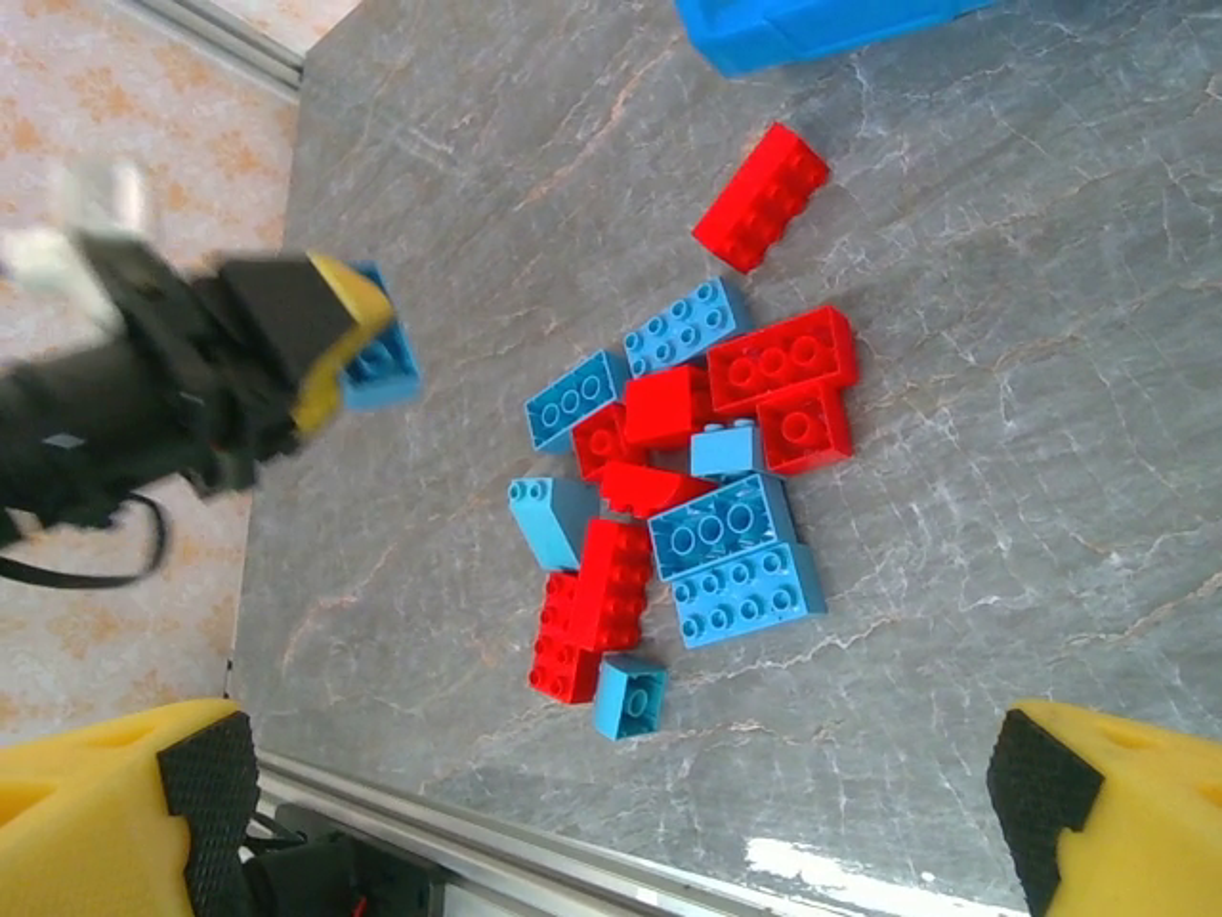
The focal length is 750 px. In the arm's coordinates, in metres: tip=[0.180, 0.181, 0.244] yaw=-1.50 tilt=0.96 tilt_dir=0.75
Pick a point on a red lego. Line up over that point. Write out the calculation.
Red lego: at (774, 182)
Where the gripper would land: (1058, 666)
Error right in the picture ≈ -0.082 m
Error up in the picture ≈ 0.213 m
Picture right, in the arm's axes = (cos(yaw), sin(yaw)) = (cos(-1.50), sin(-1.50)) = (0.071, -0.997)
Picture up, in the arm's axes = (-sin(yaw), cos(yaw)) = (0.997, 0.071)
Move = error right * picture right + error up * picture up = -0.082 * (0.071, -0.997) + 0.213 * (0.997, 0.071) = (0.207, 0.097) m
Target = tip + move = (0.180, 0.181) + (0.207, 0.097) = (0.387, 0.278) m
Distance to move = sqrt(0.207^2 + 0.097^2) = 0.229 m
Lined up before the move (within 0.02 m)? 0.229 >= 0.02, so no
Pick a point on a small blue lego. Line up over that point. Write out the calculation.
Small blue lego: at (631, 682)
Where the gripper would land: (1058, 666)
Error right in the picture ≈ -0.179 m
Error up in the picture ≈ -0.010 m
Picture right, in the arm's axes = (cos(yaw), sin(yaw)) = (cos(-1.50), sin(-1.50)) = (0.071, -0.997)
Picture up, in the arm's axes = (-sin(yaw), cos(yaw)) = (0.997, 0.071)
Move = error right * picture right + error up * picture up = -0.179 * (0.071, -0.997) + (-0.010) * (0.997, 0.071) = (-0.023, 0.178) m
Target = tip + move = (0.180, 0.181) + (-0.023, 0.178) = (0.157, 0.359) m
Distance to move = sqrt((-0.023)^2 + 0.178^2) = 0.179 m
Lined up before the move (within 0.02 m)? 0.179 >= 0.02, so no
